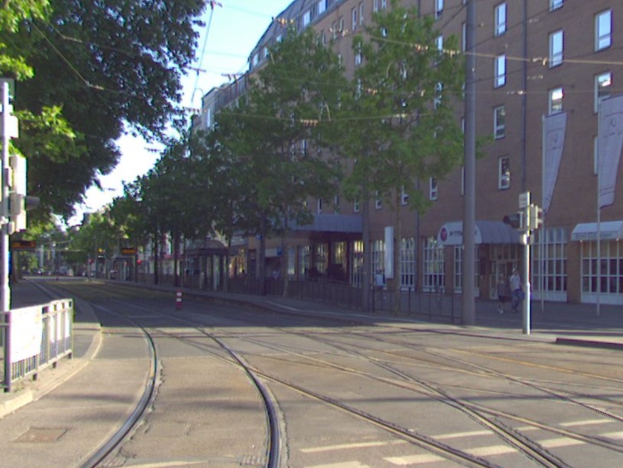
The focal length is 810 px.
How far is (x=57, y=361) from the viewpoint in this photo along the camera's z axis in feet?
40.6

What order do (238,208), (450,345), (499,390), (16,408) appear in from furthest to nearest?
1. (238,208)
2. (450,345)
3. (499,390)
4. (16,408)

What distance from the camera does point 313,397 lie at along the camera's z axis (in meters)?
11.0

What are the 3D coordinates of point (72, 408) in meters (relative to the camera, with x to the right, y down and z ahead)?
(-2.88, 2.05, 9.83)

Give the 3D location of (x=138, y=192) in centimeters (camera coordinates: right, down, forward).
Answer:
(-1662, -381, 7910)

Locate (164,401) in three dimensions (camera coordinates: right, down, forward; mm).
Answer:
(-1912, 2132, 10534)

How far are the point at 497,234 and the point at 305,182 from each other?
11.6 m

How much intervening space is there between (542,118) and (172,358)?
29294 mm

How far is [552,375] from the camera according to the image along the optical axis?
13.7 m

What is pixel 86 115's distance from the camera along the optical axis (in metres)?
38.8

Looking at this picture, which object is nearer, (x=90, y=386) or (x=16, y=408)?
(x=16, y=408)

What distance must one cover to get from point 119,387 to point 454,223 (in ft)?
126

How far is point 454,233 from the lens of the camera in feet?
159

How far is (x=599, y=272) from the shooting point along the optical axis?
120 feet

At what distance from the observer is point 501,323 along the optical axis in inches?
1315

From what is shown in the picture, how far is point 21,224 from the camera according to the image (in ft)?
50.5

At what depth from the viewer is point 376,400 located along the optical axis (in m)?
10.6

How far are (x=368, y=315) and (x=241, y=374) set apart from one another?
1577 cm

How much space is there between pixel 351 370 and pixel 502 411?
16.2ft

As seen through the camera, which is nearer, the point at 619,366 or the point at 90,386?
the point at 90,386

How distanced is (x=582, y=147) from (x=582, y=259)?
5.16m

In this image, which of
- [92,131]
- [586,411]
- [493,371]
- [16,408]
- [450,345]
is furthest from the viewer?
[92,131]

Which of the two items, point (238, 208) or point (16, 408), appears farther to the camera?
point (238, 208)
